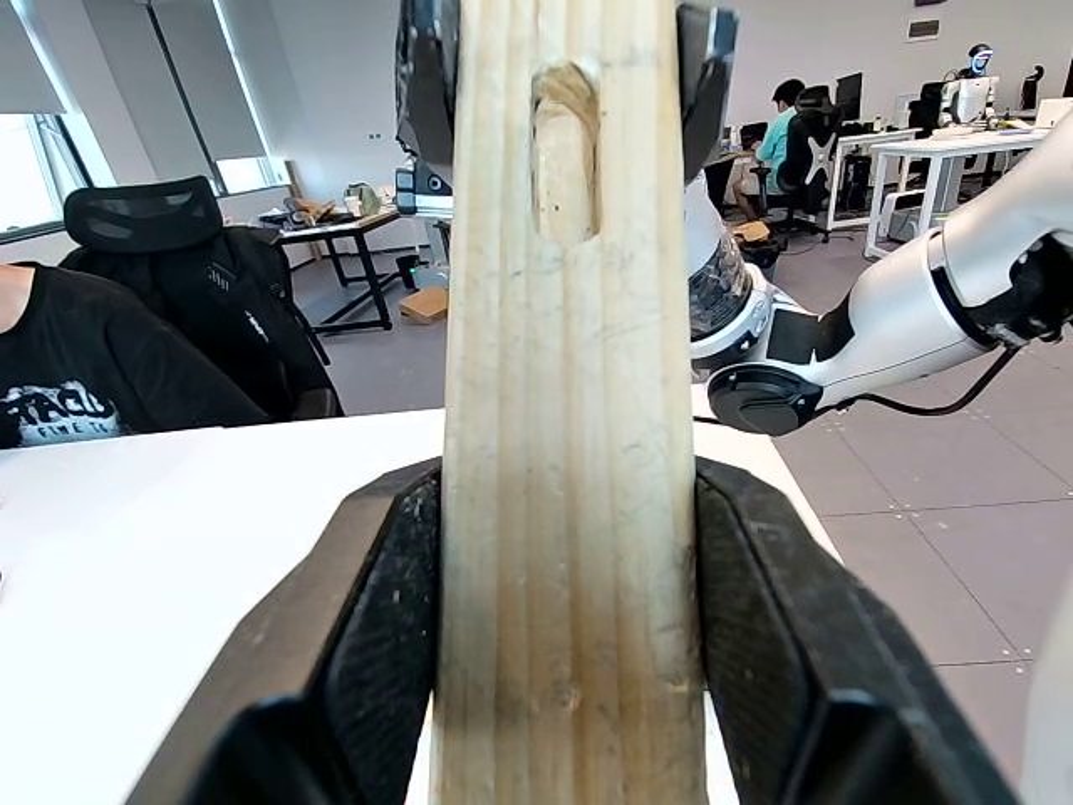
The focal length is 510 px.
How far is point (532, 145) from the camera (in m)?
0.093
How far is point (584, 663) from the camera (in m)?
0.075
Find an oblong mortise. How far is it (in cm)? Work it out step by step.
Location: (564, 96)
Endpoints: (532, 154), (596, 154)
Apparent size = 596 - 532 = 64 px
Real size ~ 1.2 cm
Distance from the camera = focal length * real size / apparent size = 510 * 1.2 / 64 = 9.6 cm
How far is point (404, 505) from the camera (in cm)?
7.3
